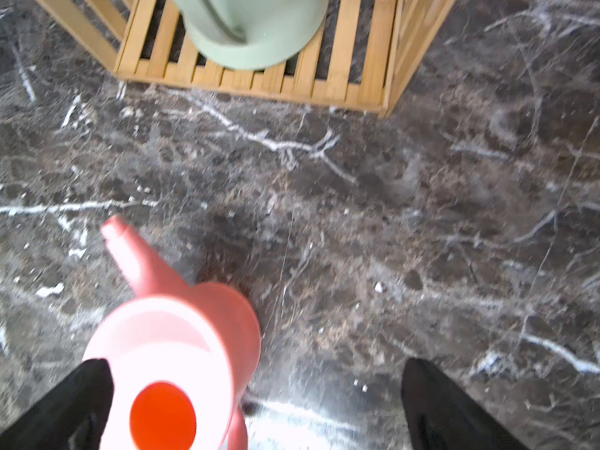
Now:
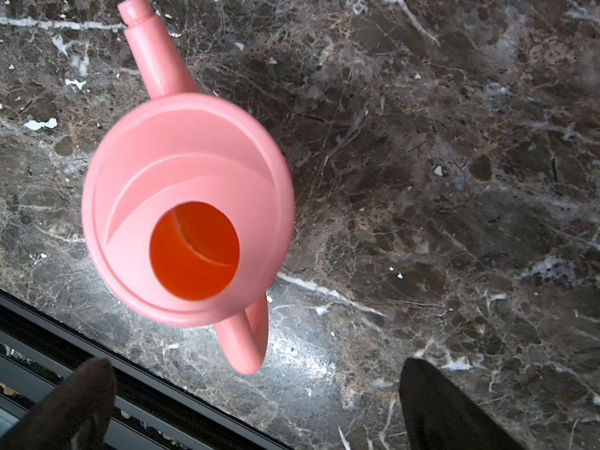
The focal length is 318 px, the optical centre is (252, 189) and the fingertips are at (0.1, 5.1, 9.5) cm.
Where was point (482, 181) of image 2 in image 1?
[416, 291]
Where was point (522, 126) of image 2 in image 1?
[438, 241]
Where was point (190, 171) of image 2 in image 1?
[160, 355]
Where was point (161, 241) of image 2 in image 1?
[138, 414]
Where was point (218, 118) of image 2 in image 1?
[177, 318]
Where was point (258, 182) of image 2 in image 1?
[209, 362]
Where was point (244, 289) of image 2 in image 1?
[202, 449]
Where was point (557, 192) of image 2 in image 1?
[480, 293]
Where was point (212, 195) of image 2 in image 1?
[175, 375]
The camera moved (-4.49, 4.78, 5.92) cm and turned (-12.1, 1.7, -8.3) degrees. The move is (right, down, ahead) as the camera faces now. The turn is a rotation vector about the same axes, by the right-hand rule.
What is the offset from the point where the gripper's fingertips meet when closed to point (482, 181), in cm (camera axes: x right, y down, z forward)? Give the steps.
Same point in image 1: (416, 291)
Lens distortion: small
Without the rotation = (416, 291) rotated by (12.1, -1.7, 8.3) degrees = (386, 240)
Parallax in x = 386 - 482 = -96 px
Pixels from centre = 386 - 252 = 134 px
Depth = (focal length * move right - pixels from centre * move ahead) / parallax = (318 * (-4.49) - 134 * 5.92) / (-96) = (-1427.82 - 793.28) / (-96) = -2221.1 / (-96) = 23.1 cm
Right of the camera = (x - centre x) * depth / focal length = (482 - 252) * 23.1 / 318 = 16.7 cm
Down from the camera = (y - centre y) * depth / focal length = (181 - 189) * 23.1 / 318 = -0.6 cm
From the fingertips = (right, down, depth) - fingertips = (16.7, -0.6, 23.1) - (0.1, 5.1, 9.5) = (16.6, -5.7, 13.6) cm
Between the fingers? no
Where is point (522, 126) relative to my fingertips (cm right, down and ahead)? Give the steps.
Same point in image 1: (438, 241)
Lens distortion: small
Without the rotation = (438, 241) rotated by (12.1, -1.7, 8.3) degrees = (418, 198)
Parallax in x = 418 - 522 = -104 px
Pixels from centre = 418 - 252 = 166 px
Depth = (focal length * move right - pixels from centre * move ahead) / parallax = (318 * (-4.49) - 166 * 5.92) / (-104) = (-1427.82 - 982.72) / (-104) = -2410.54 / (-104) = 23.2 cm
Right of the camera ~ 19.8 cm
Down from the camera ~ -4.3 cm
From the fingertips = (right, down, depth) - fingertips = (19.8, -4.3, 23.2) - (0.1, 5.1, 9.5) = (19.7, -9.4, 13.7) cm
Between the fingers? no
